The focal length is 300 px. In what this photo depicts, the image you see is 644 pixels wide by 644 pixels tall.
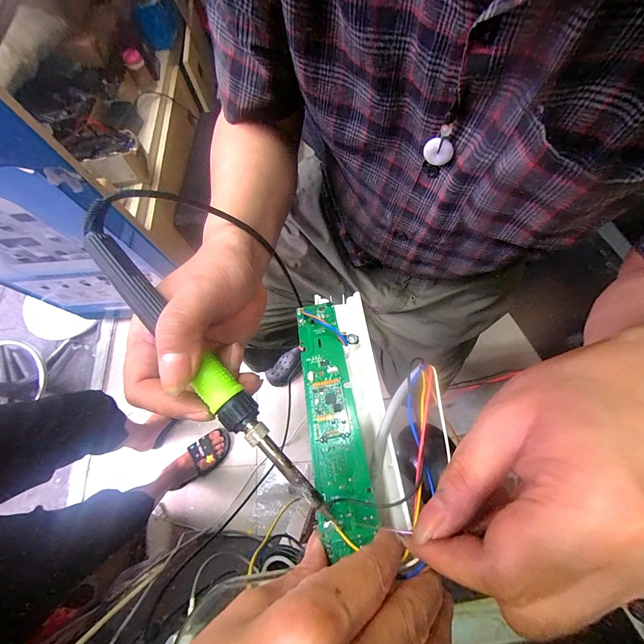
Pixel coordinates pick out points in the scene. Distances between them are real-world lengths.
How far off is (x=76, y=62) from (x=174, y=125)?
21.9 cm

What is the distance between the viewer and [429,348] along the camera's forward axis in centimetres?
56.0

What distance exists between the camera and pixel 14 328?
154.2 centimetres

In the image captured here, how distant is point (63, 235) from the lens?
0.659 metres

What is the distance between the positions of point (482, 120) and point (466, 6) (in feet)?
0.226

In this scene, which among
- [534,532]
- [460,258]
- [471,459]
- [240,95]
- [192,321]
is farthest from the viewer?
[460,258]

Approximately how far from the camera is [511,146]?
206mm

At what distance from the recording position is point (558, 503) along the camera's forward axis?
0.340 feet

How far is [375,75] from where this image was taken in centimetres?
24.0

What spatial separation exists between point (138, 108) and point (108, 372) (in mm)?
935

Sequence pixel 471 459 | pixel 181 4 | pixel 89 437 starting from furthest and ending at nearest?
pixel 181 4
pixel 89 437
pixel 471 459

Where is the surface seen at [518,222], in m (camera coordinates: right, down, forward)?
(0.170, -0.086, 0.257)

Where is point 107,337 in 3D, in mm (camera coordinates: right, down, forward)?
(-890, 64, 1240)

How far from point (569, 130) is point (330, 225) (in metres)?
0.339

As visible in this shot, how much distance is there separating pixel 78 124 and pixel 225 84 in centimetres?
62.5

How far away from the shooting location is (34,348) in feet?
4.617

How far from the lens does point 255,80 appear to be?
11.18 inches

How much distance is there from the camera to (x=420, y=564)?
0.146 meters

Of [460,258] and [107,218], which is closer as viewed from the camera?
[107,218]

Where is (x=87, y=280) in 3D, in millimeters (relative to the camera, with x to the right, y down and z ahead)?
(-697, -123, 887)

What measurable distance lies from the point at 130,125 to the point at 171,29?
1.304 feet

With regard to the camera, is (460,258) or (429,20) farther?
(460,258)

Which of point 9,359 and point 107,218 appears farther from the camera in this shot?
point 9,359
